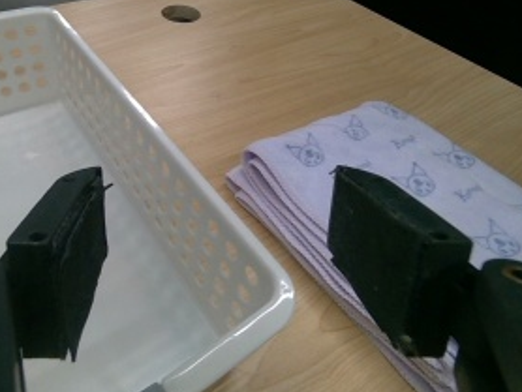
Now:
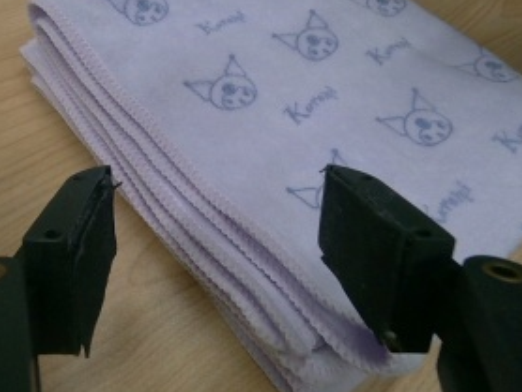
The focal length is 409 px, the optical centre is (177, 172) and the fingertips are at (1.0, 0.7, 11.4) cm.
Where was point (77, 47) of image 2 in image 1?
[280, 180]
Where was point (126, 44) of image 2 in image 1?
[304, 178]
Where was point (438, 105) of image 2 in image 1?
[508, 231]
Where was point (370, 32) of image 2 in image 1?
[454, 179]
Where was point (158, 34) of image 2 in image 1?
[321, 173]
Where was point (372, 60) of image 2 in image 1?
[459, 198]
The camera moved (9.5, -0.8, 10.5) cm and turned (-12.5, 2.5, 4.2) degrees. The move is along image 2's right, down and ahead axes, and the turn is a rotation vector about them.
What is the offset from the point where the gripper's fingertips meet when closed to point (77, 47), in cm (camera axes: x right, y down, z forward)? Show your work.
Same point in image 1: (280, 180)
Lens distortion: small
With the camera's turn undone = (280, 180) rotated by (12.5, -2.5, -4.2) degrees = (260, 83)
Shift in x = 260 - 77 = 183 px
Pixels from centre = 260 - 177 = 83 px
Depth = (focal length * move right - pixels from centre * move ahead) / shift = (409 * 9.5 - 83 * 10.5) / 183 = (3885.5 - 871.5) / 183 = 3014 / 183 = 16.5 cm
Right of the camera = (x - centre x) * depth / focal length = (77 - 177) * 16.5 / 409 = -4.0 cm
Down from the camera = (y - centre y) * depth / focal length = (47 - 172) * 16.5 / 409 = -5.0 cm
Offset = (right, down, depth) - fingertips = (-4.0, -5.0, 16.5) - (1.0, 0.7, 11.4) = (-5.0, -5.7, 5.1) cm
If I closed now, would that point be between the fingertips? no
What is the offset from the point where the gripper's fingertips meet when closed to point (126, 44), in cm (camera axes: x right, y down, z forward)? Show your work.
Same point in image 1: (304, 178)
Lens distortion: small
With the camera's turn undone = (304, 178) rotated by (12.5, -2.5, -4.2) degrees = (284, 79)
Shift in x = 284 - 126 = 158 px
Pixels from centre = 284 - 177 = 107 px
Depth = (focal length * move right - pixels from centre * move ahead) / shift = (409 * 9.5 - 107 * 10.5) / 158 = (3885.5 - 1123.5) / 158 = 2762 / 158 = 17.5 cm
Right of the camera = (x - centre x) * depth / focal length = (126 - 177) * 17.5 / 409 = -2.2 cm
Down from the camera = (y - centre y) * depth / focal length = (44 - 172) * 17.5 / 409 = -5.5 cm
Offset = (right, down, depth) - fingertips = (-2.2, -5.5, 17.5) - (1.0, 0.7, 11.4) = (-3.2, -6.2, 6.1) cm
If I closed now, would that point be between the fingertips? no
